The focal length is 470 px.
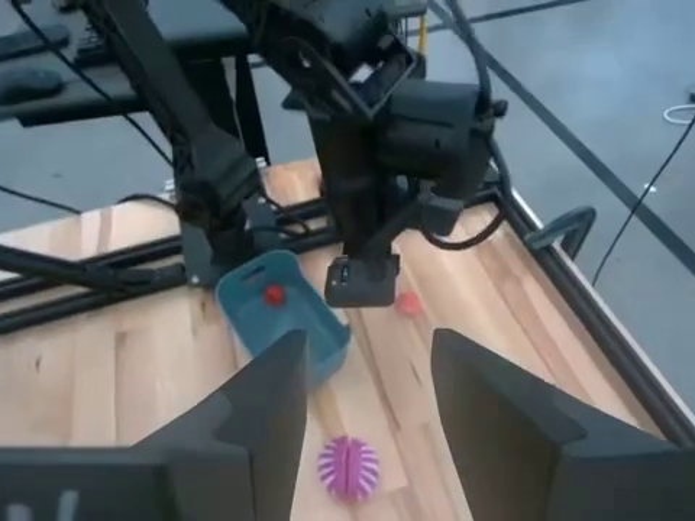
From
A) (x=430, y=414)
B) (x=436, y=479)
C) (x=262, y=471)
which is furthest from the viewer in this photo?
(x=430, y=414)

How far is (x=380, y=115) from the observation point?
1.021 ft

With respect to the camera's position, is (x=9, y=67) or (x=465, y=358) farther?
(x=9, y=67)

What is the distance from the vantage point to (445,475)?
446mm

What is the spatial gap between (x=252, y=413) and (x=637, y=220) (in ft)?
6.655

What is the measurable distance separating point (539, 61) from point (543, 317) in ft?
8.071

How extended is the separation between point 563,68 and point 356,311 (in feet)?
8.176

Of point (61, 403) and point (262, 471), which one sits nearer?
point (262, 471)

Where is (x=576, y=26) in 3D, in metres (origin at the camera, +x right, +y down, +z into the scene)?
(1.352, -1.381, 2.792)

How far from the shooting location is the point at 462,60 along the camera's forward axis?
8.562ft

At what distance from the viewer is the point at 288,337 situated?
99 millimetres

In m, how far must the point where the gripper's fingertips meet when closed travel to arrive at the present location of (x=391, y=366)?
0.423

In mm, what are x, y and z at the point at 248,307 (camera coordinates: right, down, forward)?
(-121, 57, 563)

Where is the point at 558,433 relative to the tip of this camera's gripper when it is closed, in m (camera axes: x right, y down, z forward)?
(0.020, 0.003, -0.048)

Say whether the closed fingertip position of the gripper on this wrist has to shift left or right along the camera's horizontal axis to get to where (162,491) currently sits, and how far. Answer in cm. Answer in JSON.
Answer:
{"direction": "left", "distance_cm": 2.1}

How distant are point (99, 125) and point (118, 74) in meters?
1.655

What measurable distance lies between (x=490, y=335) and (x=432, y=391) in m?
0.099

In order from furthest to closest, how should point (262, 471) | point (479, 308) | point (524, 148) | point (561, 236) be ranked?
1. point (524, 148)
2. point (561, 236)
3. point (479, 308)
4. point (262, 471)

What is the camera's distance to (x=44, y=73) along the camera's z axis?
2.645ft

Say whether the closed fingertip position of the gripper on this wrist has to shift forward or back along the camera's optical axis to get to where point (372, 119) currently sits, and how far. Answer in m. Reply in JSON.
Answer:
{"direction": "forward", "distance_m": 0.203}

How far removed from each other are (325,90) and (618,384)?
0.432m

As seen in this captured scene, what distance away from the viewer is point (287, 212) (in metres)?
0.645

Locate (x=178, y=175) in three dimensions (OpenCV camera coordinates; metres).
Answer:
(-0.180, -0.090, 0.492)

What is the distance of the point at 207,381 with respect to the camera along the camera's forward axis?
0.515 metres

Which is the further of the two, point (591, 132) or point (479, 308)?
point (591, 132)

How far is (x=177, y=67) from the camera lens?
443mm

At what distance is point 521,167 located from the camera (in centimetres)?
202.3
